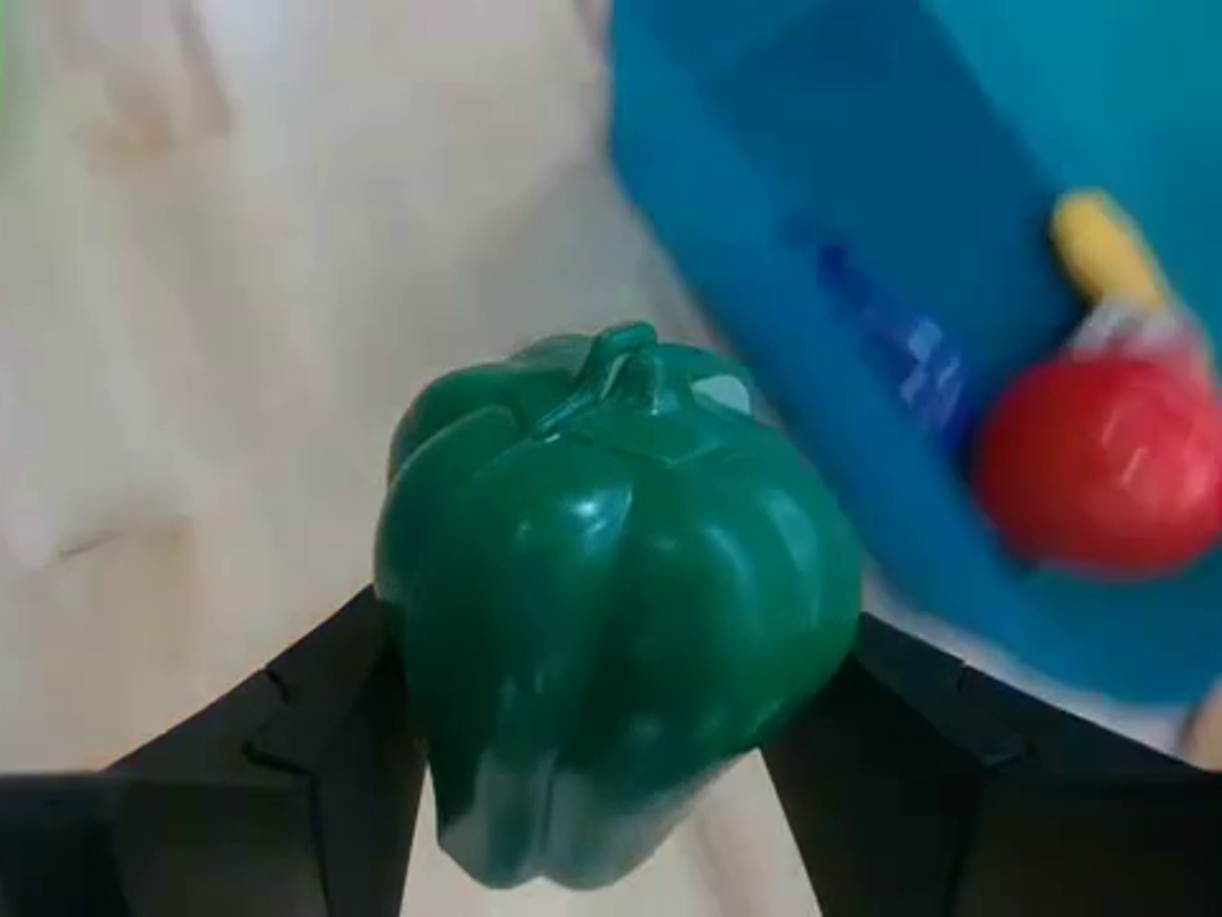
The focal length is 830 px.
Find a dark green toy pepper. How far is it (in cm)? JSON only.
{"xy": [607, 599], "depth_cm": 6.7}
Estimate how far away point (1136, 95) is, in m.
0.204
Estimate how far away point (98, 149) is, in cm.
21.6
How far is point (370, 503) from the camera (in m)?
0.210
